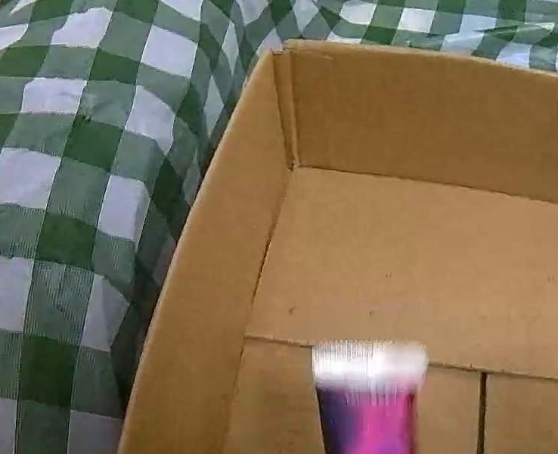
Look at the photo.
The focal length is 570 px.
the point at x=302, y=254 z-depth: 34.0 centimetres
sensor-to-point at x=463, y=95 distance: 30.9 centimetres
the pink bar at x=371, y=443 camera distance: 13.3 centimetres
